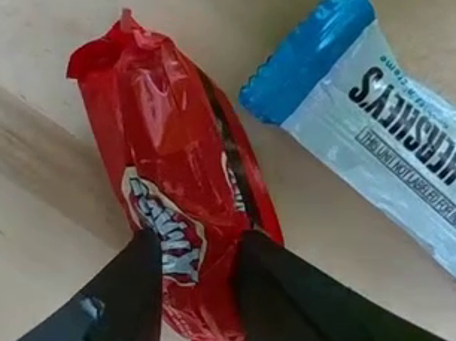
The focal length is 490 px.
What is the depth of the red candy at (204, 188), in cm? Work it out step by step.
Actual size ~ 3.0 cm
Edges: (128, 219), (257, 167)
Size in the image = sqrt((257 - 128)**2 + (219 - 167)**2) = 139 px
Depth = focal length * actual size / size in the image = 490 * 3.0 / 139 = 10.6 cm
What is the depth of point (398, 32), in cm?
11.4
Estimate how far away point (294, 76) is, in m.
0.104
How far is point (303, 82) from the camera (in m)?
0.104
